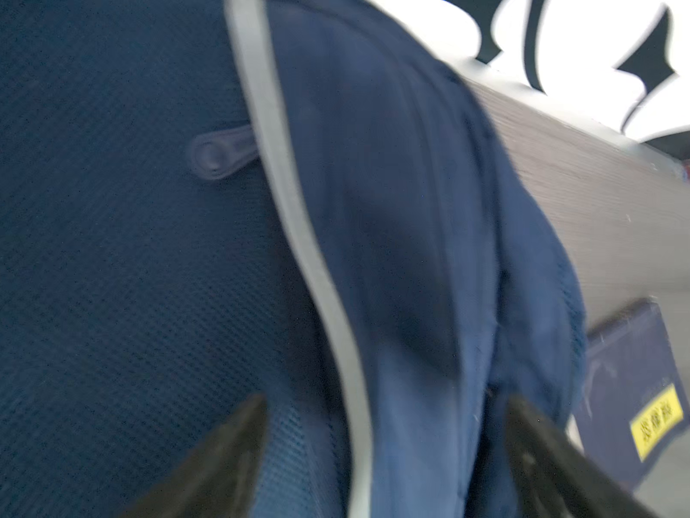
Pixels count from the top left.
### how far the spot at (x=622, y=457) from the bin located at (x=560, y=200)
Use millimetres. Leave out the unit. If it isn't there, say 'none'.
none

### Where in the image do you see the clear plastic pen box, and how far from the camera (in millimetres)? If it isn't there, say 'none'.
none

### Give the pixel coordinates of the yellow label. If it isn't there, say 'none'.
(x=657, y=421)

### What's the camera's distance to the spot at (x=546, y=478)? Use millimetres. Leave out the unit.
68

